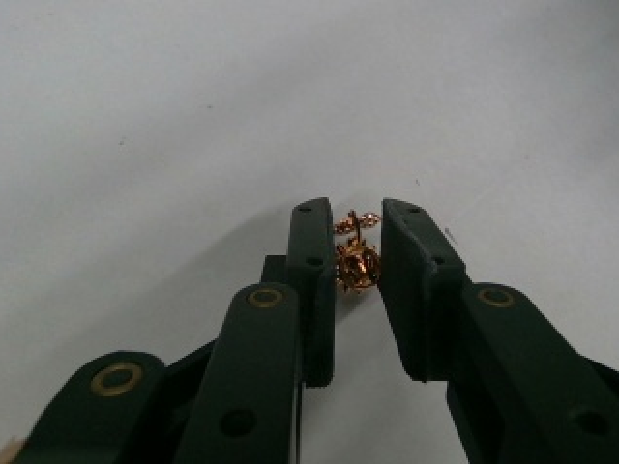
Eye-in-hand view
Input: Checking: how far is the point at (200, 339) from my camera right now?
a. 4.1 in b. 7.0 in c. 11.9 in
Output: a. 4.1 in
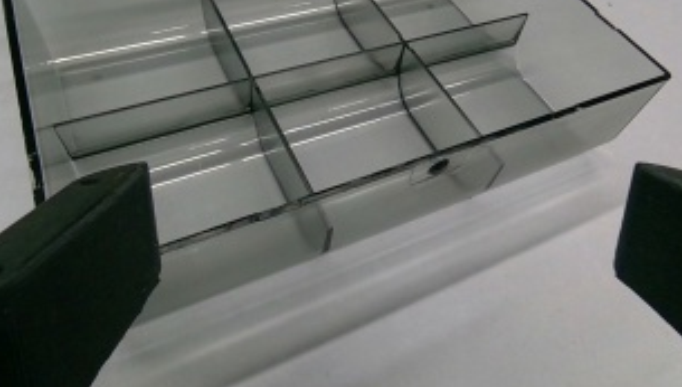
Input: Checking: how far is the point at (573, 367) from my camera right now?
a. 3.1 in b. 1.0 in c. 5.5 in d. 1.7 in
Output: c. 5.5 in
